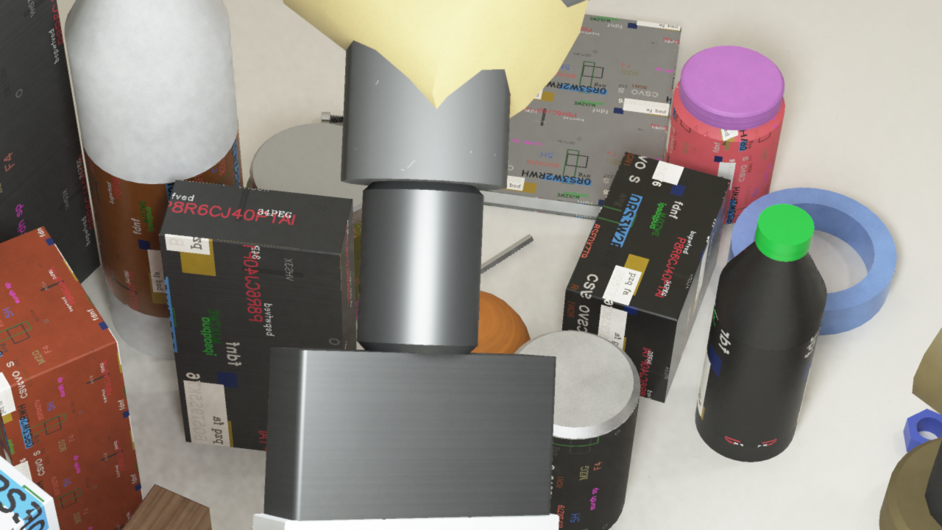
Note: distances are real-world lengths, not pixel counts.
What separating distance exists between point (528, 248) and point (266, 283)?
26.9cm

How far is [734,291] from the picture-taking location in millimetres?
1124

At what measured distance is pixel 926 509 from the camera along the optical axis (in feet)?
3.765

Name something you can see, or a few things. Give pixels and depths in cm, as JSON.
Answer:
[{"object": "jar", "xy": [728, 121], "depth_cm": 126.0}]

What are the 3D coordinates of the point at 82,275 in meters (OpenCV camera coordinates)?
(-0.242, 0.007, 1.283)

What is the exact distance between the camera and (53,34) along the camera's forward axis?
1.143 m

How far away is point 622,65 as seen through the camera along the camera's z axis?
1411mm

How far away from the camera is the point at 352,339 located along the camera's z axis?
1.164m

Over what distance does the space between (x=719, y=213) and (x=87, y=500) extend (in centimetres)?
41.0

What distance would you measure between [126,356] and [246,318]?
0.163 m

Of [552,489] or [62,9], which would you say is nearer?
[552,489]

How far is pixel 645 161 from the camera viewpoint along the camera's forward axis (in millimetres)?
1260

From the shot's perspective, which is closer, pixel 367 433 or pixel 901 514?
pixel 367 433

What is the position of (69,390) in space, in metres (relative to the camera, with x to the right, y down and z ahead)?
(-0.206, 0.064, 1.056)

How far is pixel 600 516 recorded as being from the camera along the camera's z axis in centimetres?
115.0

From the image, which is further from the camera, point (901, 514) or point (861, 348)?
point (861, 348)

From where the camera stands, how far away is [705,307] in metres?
1.287

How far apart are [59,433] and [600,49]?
51.8cm
